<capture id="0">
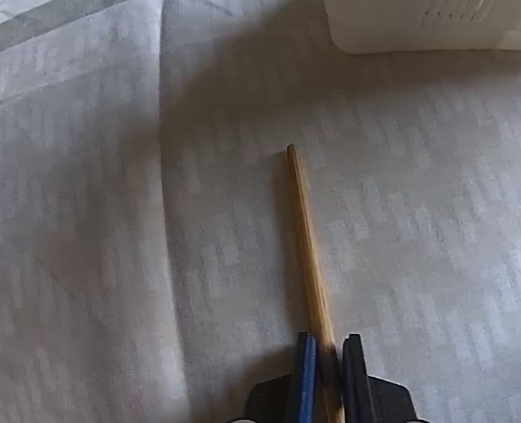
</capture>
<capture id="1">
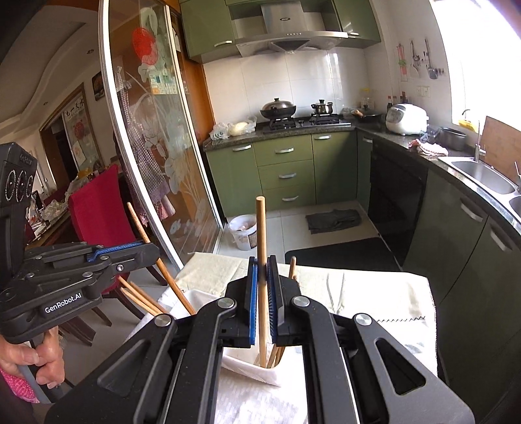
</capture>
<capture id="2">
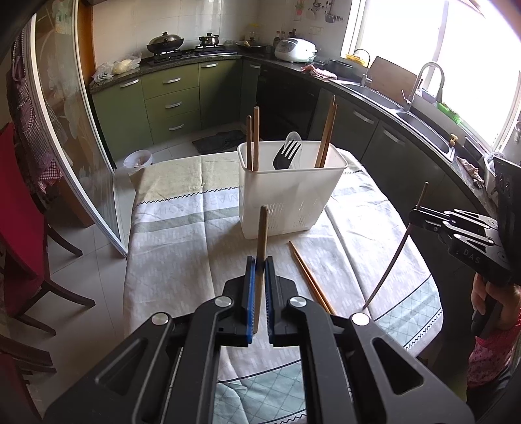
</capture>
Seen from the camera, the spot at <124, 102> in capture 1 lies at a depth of 25 in.
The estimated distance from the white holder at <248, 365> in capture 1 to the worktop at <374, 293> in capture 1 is 12 in.
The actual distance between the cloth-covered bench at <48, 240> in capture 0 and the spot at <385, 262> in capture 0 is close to 5 in.
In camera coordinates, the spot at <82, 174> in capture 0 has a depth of 6 in.
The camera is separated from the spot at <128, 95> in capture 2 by 42 in.
